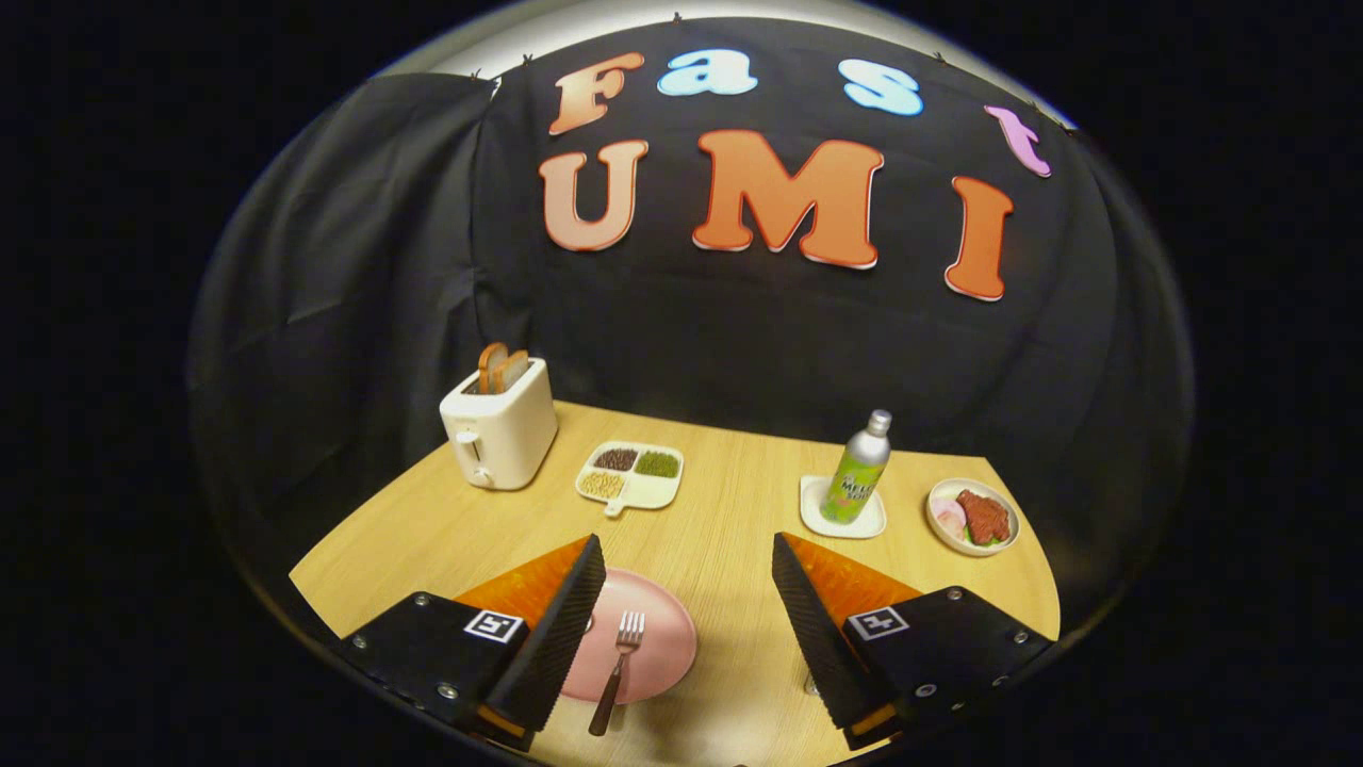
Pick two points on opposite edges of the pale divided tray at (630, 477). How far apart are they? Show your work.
Physical span ≈ 16.3 cm
Edges: (577, 478), (679, 478)
Span in the image = 679 − 577 = 102 px
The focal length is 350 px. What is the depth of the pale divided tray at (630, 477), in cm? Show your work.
Distance from the camera = focal length × physical span / span in the image = 350 × 16.3 / 102 = 55.9 cm
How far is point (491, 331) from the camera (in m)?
0.847
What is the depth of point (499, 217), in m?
0.700
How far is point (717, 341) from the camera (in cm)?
71.1
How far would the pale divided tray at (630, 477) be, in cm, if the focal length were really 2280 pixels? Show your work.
Distance from the camera = focal length × physical span / span in the image = 2280 × 16.3 / 102 = 364.4 cm
